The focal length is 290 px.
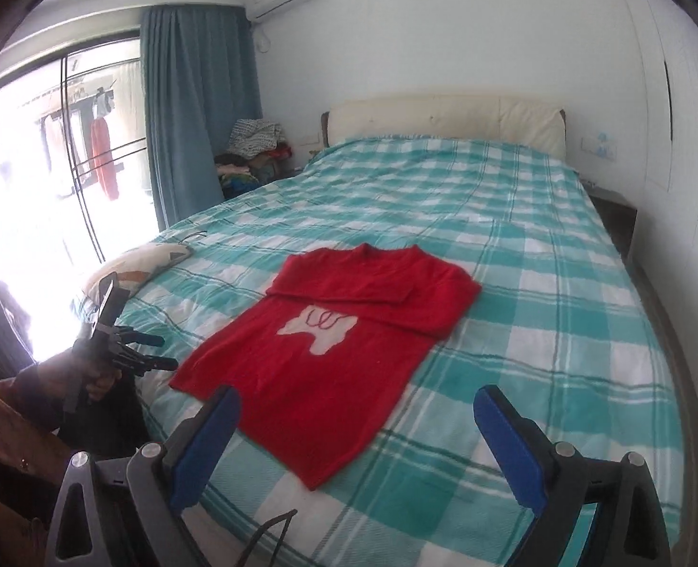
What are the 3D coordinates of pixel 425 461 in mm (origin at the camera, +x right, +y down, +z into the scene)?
(80, 186, 260)

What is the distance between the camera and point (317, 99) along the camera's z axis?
2.107 meters

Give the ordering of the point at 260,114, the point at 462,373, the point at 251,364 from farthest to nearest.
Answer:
1. the point at 260,114
2. the point at 251,364
3. the point at 462,373

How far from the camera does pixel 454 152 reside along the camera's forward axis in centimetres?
143.9

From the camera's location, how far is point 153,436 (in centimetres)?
32.1

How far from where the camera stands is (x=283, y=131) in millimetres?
2447

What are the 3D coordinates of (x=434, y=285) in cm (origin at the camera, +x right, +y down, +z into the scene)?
(15.8, 0.2, 52.7)

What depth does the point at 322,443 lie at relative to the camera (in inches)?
11.68

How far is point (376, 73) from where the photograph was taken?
174.9 centimetres

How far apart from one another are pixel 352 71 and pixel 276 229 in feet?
5.638

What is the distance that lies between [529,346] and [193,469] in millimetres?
439

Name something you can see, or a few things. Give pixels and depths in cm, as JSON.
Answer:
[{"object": "sweater", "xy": [333, 353], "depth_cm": 41.6}, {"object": "blue curtain", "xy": [195, 101], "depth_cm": 178.0}, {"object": "cream headboard", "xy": [447, 115], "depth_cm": 152.4}, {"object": "patterned pillow", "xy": [138, 263], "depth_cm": 79.0}]

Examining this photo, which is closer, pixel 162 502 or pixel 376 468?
pixel 162 502

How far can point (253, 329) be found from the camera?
49.7 centimetres

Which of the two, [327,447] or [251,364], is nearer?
[327,447]

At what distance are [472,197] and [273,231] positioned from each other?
0.761m

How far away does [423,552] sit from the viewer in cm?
17.7

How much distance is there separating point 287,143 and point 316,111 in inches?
17.86
